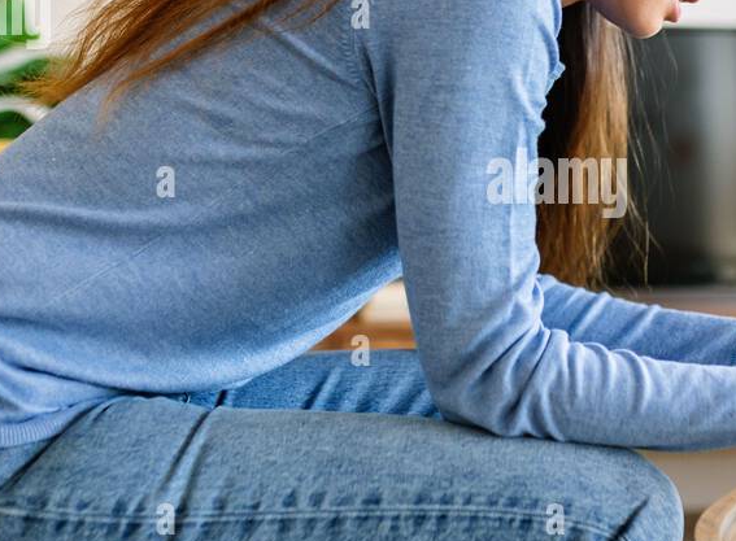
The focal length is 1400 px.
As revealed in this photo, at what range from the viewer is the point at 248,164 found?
3.24ft

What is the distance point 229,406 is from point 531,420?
295 millimetres

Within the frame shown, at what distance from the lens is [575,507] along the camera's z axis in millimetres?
890

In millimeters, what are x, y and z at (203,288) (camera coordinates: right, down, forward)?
(-114, 12, 1001)

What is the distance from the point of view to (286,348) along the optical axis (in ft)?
3.68

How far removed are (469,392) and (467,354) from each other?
3 cm

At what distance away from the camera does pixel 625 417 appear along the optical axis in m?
0.94

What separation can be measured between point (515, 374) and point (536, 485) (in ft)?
0.25

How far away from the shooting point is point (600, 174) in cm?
134

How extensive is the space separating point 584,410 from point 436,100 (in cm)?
23

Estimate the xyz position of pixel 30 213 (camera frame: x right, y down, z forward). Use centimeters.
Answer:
(-23, -4, 99)

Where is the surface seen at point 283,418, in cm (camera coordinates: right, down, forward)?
(-6, 10, 97)

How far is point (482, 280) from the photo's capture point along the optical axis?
0.92m

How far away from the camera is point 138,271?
98 centimetres

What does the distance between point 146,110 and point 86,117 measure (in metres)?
0.05

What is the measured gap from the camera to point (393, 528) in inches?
35.1

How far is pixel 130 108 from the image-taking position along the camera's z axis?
1009mm

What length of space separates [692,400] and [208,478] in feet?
1.07
